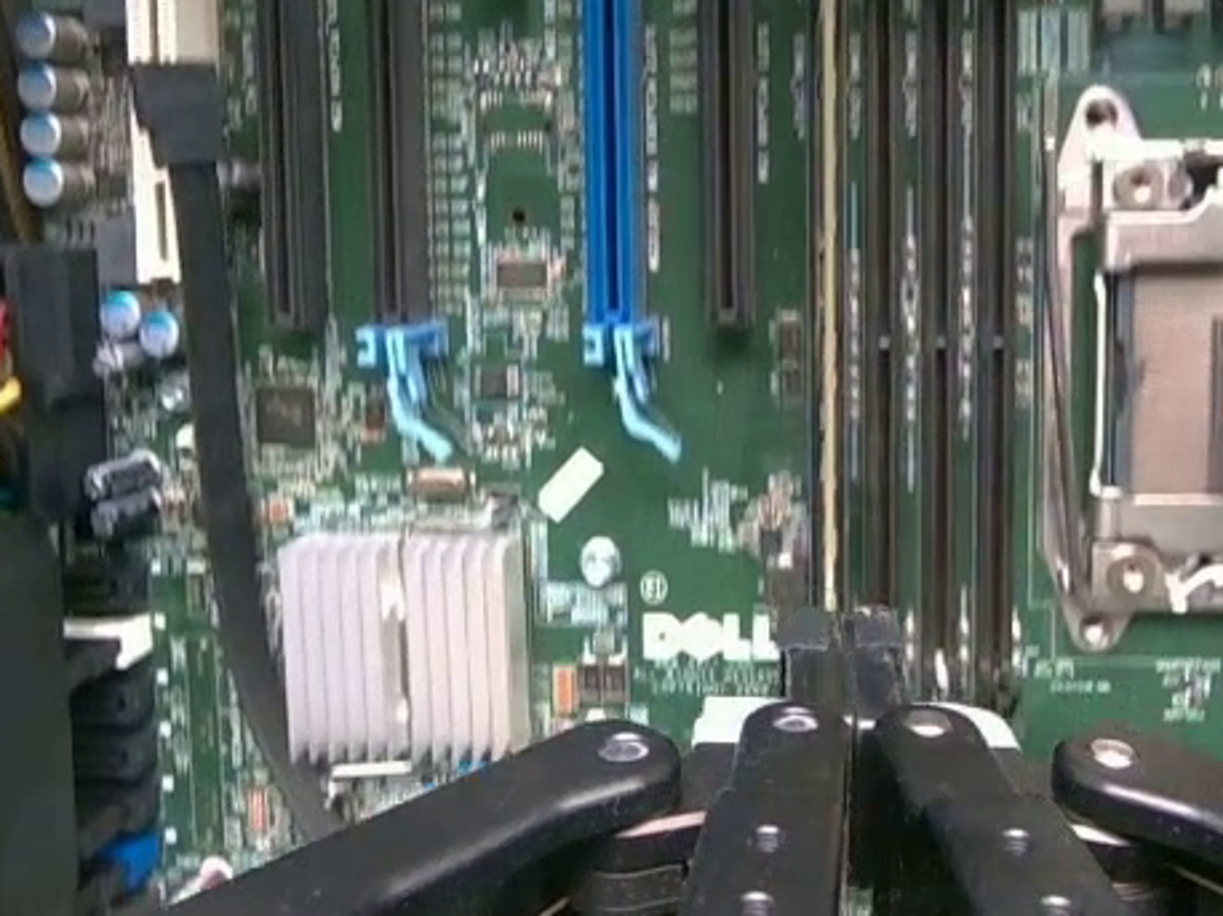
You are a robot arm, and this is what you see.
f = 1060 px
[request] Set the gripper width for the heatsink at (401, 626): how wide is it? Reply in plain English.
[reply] Looks like 4.6 cm.
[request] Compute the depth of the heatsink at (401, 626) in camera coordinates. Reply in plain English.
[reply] Close to 19.7 cm.
